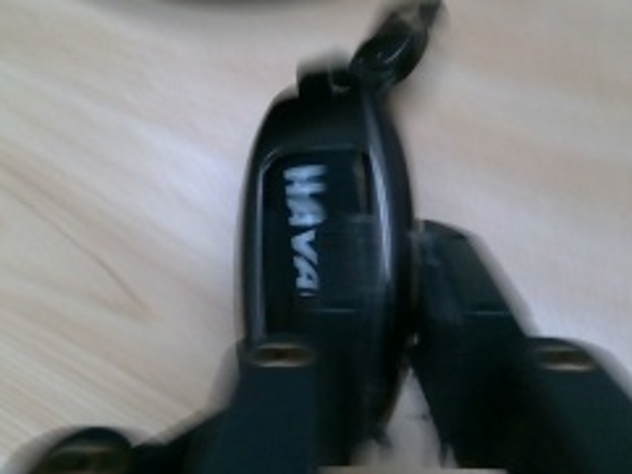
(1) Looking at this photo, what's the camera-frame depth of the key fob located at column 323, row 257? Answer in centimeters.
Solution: 10.7 cm.
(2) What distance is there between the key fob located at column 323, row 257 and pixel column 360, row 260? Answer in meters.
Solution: 0.007 m.
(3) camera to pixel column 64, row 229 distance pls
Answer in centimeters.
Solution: 15.1 cm.
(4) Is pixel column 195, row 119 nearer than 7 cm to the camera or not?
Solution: No.
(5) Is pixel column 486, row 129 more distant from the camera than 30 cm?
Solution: No.
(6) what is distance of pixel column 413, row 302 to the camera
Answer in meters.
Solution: 0.101 m.
